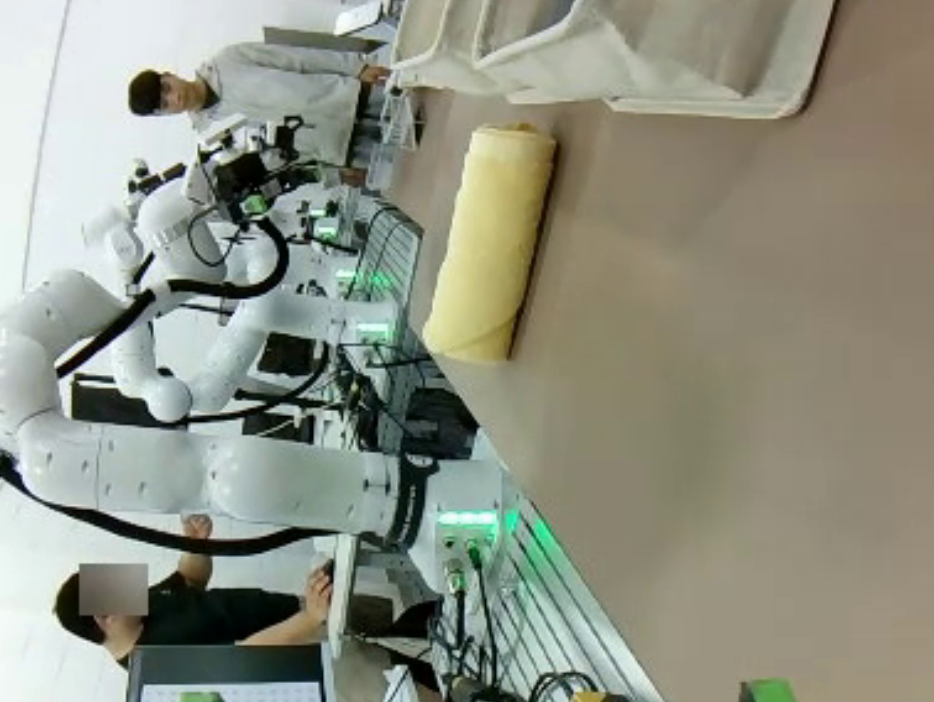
[INFO] the yellow roll @ (490, 243) width: 8 cm.
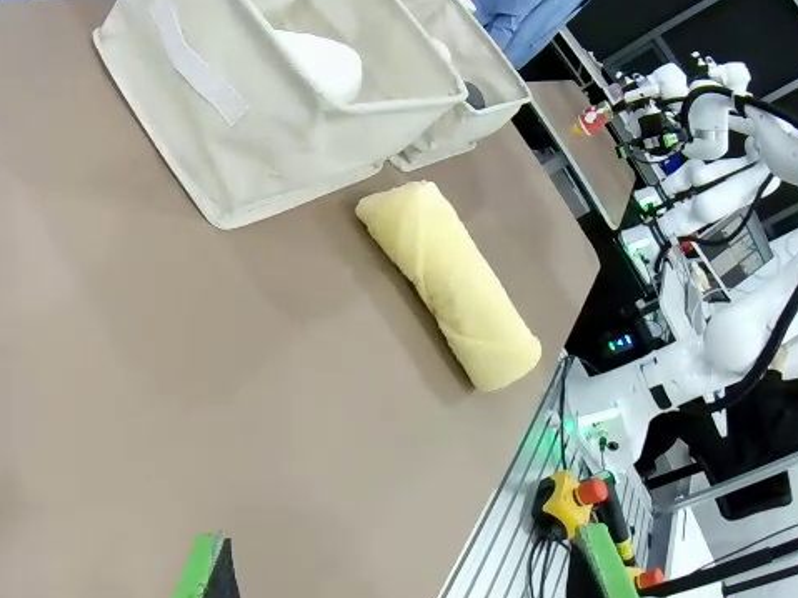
[INFO] the yellow towel @ (448, 282) width: 7 cm.
